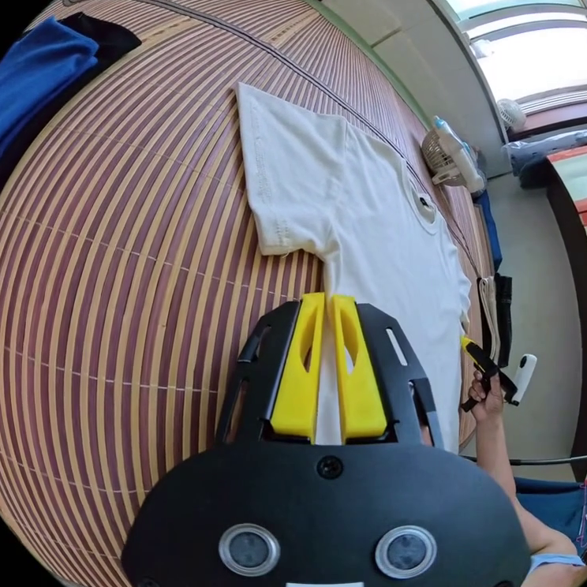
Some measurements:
Range to the point at (x=233, y=139)? Round it. 18 cm
closest to cam between the point at (x=288, y=420) and the point at (x=516, y=309)? the point at (x=288, y=420)
Could you estimate how far the point at (x=146, y=154) is from the camera? Round it. 13 cm
Work out how far the point at (x=436, y=364) is from the camera's viewpoint. Round it. 38 cm
